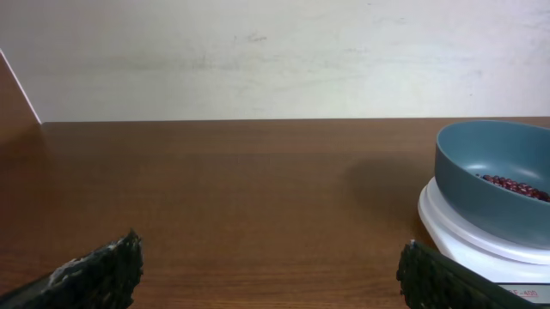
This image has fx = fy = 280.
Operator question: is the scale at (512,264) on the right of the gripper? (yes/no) Yes.
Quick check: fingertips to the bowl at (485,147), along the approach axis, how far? 24.3 cm.
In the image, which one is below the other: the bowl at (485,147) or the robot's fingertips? The robot's fingertips.
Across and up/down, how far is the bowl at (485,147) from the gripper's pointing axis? 26.2 cm to the right and 7.0 cm down.
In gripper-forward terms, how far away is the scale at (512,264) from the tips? 11.6 cm.
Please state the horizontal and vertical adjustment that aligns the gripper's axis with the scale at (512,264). 22.2 cm to the right and 13.4 cm down.
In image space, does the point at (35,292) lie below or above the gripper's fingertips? Below.
